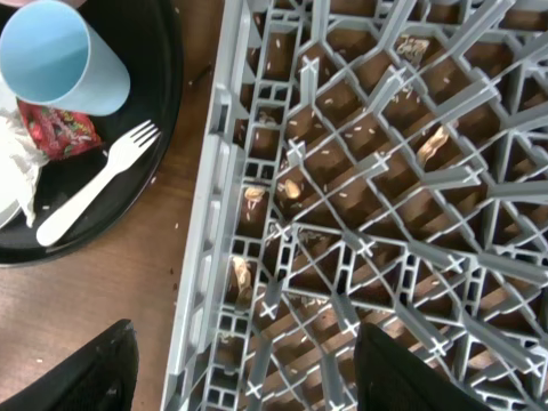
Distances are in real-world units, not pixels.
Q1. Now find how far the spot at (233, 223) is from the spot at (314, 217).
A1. Estimated: 0.069 metres.

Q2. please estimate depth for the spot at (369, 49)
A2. Somewhere near 0.319 metres.

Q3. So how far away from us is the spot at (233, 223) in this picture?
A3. Estimated at 0.315 metres.

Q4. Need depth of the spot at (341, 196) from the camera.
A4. 0.321 metres, roughly.

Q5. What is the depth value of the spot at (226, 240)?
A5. Maybe 0.301 metres.

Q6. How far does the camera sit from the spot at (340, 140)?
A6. About 0.311 metres.

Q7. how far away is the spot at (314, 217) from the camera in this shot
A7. Approximately 0.318 metres.

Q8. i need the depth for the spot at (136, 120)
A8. It's about 0.339 metres away.

